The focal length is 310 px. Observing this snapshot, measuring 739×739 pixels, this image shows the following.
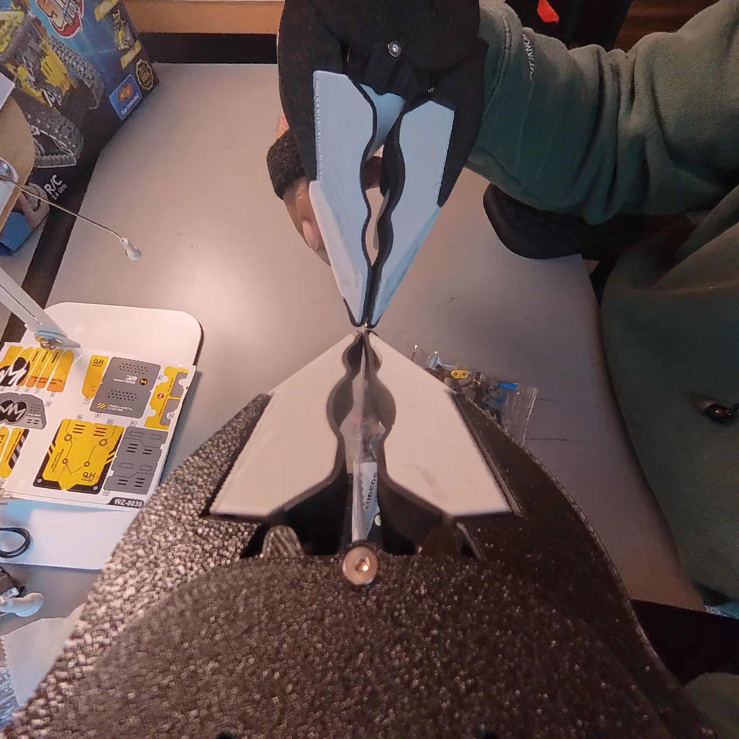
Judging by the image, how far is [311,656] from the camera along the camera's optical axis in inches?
1.67

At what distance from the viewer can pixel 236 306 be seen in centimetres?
32.4

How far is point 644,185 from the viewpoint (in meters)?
0.29

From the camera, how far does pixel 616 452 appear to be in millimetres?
280

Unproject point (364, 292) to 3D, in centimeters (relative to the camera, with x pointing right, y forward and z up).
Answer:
(-0.2, 14.5, 3.6)

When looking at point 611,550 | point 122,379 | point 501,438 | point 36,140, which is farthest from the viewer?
point 36,140

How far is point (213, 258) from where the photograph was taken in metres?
0.34

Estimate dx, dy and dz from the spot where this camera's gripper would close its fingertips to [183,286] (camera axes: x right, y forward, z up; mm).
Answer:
(-198, 178, 74)

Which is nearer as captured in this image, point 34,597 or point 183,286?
point 34,597

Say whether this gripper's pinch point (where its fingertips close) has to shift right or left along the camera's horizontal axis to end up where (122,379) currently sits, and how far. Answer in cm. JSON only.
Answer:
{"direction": "left", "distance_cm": 22.4}

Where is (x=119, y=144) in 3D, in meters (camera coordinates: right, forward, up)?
(-0.322, 0.400, 0.290)

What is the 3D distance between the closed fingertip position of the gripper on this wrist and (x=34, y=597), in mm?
317

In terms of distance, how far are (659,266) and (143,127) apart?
63.0 cm

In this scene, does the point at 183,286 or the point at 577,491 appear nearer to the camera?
the point at 577,491

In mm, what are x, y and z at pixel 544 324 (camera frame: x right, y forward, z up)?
(183, 324, 47)

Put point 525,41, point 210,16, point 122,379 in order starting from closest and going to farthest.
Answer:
point 525,41, point 122,379, point 210,16

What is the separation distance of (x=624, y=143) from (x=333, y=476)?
37.3cm

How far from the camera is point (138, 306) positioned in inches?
12.63

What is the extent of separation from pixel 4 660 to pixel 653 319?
558 mm

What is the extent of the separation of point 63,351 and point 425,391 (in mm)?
358

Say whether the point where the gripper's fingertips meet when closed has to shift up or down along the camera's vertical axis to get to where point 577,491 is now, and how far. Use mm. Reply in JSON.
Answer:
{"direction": "down", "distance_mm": 120}

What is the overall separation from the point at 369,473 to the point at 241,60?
63.9 centimetres

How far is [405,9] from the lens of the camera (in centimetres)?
12.4

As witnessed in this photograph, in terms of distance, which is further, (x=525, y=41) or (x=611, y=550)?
(x=611, y=550)

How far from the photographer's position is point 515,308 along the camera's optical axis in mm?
330

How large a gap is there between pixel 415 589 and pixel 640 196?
1.349ft

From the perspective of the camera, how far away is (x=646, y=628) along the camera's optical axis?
0.725ft
